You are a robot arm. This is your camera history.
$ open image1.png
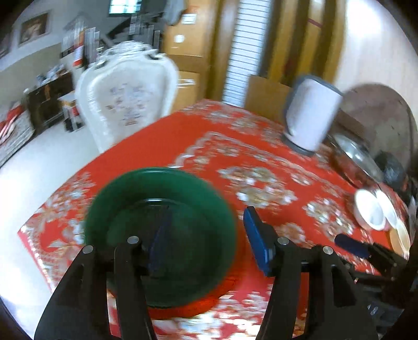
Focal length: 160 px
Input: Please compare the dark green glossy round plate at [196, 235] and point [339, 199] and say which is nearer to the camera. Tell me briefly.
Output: Should be the dark green glossy round plate at [196, 235].
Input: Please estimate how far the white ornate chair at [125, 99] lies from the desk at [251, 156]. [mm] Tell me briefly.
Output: Roughly 592 mm in a straight line.
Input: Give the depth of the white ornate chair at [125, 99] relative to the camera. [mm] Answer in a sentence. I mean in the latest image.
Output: Its depth is about 605 mm.
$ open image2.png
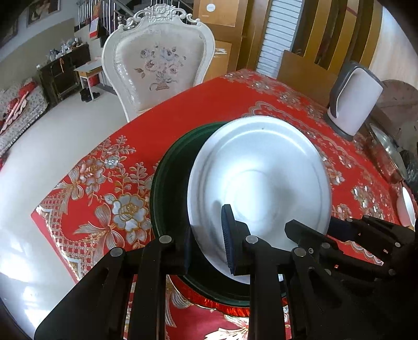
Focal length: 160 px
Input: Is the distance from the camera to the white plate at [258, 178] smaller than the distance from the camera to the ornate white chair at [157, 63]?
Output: yep
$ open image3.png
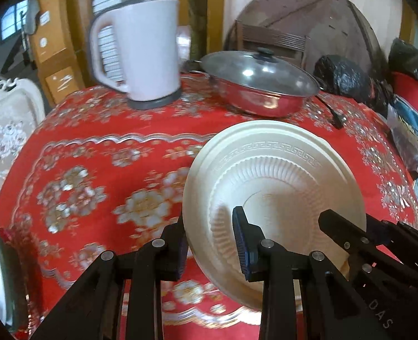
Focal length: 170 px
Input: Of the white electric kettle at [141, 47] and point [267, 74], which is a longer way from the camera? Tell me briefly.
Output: Point [267, 74], I'd say.
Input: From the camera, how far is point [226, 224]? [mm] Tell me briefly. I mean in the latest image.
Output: Approximately 130 mm.
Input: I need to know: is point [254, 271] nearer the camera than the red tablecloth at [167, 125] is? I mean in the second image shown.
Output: yep
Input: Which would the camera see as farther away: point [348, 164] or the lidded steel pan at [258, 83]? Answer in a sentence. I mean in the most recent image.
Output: The lidded steel pan at [258, 83] is deeper.
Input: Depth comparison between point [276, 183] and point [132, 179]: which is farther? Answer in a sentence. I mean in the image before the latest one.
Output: Point [132, 179] is the more distant one.
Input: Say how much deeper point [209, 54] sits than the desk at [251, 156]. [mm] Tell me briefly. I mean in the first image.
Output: Something like 441 mm.
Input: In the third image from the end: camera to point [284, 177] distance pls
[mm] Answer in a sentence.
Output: I'd say 354 mm.
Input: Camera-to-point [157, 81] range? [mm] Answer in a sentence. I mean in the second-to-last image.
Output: It's 590 mm away.
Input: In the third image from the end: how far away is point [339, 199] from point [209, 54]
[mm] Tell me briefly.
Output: About 1022 mm apart.
